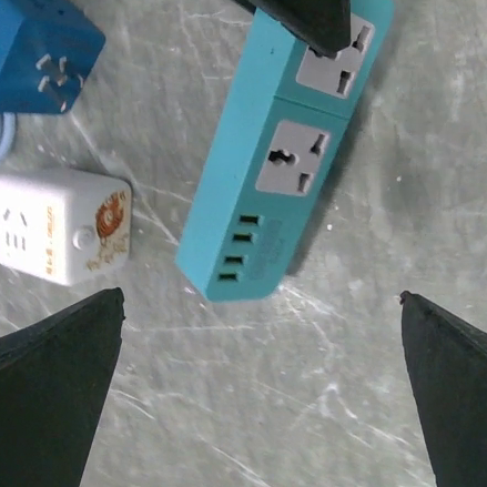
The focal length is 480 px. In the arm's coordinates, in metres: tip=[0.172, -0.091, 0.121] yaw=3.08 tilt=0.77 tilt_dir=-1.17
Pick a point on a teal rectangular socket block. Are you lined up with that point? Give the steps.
Teal rectangular socket block: at (294, 95)
Going straight down, the gripper lands at: (357, 227)
Error right in the image ~ -0.016 m
Error up in the image ~ 0.063 m
Image right, in the arm's axes = (cos(yaw), sin(yaw)) = (cos(3.08), sin(3.08)) = (-0.998, 0.062)
Image up, in the arm's axes = (-sin(yaw), cos(yaw)) = (-0.062, -0.998)
Move = error right * image right + error up * image up = -0.016 * (-0.998, 0.062) + 0.063 * (-0.062, -0.998) = (0.012, -0.064) m
Goal = tip + move = (0.172, -0.091) + (0.012, -0.064) = (0.184, -0.155) m
Distance to move = sqrt(0.012**2 + (-0.064)**2) = 0.065 m
Lined up (within 0.02 m)? 0.065 >= 0.02, so no
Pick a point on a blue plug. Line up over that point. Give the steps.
Blue plug: at (17, 42)
Going straight down, the gripper lands at: (357, 227)
Error right in the image ~ -0.165 m
Error up in the image ~ 0.093 m
Image right, in the arm's axes = (cos(yaw), sin(yaw)) = (cos(3.08), sin(3.08)) = (-0.998, 0.062)
Image up, in the arm's axes = (-sin(yaw), cos(yaw)) = (-0.062, -0.998)
Move = error right * image right + error up * image up = -0.165 * (-0.998, 0.062) + 0.093 * (-0.062, -0.998) = (0.159, -0.103) m
Goal = tip + move = (0.172, -0.091) + (0.159, -0.103) = (0.331, -0.194) m
Distance to move = sqrt(0.159**2 + (-0.103)**2) = 0.189 m
Lined up already (within 0.02 m)? 0.189 >= 0.02, so no
